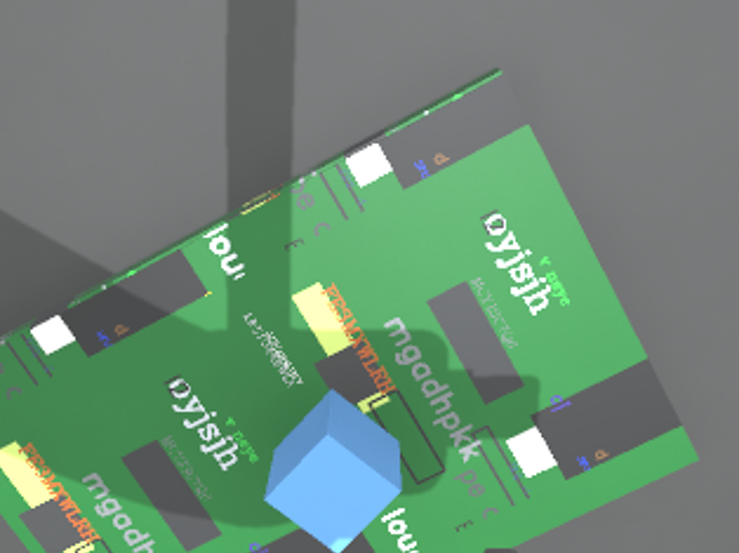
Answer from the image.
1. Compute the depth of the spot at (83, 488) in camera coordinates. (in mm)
I'd estimate 294 millimeters.
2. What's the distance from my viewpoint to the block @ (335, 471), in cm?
It's about 25.9 centimeters away.
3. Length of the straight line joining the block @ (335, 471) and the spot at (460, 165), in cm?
My estimate is 9.4 centimeters.
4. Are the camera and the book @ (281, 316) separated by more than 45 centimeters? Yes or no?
No.
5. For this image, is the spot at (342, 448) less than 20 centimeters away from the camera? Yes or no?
No.
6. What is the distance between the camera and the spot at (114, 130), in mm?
That's 265 millimeters.
